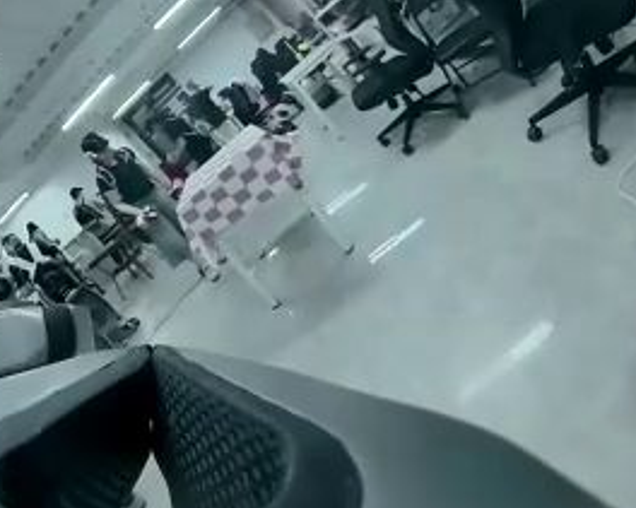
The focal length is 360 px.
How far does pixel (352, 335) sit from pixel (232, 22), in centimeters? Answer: I get 418 centimeters.
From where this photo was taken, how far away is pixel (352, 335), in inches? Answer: About 63 inches from the camera.
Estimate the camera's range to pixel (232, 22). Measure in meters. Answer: It's 4.00 meters away.
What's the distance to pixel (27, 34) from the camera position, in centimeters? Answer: Depth: 226 centimeters.
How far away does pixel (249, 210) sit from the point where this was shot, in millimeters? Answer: That's 1811 millimeters.
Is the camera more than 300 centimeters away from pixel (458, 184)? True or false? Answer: false
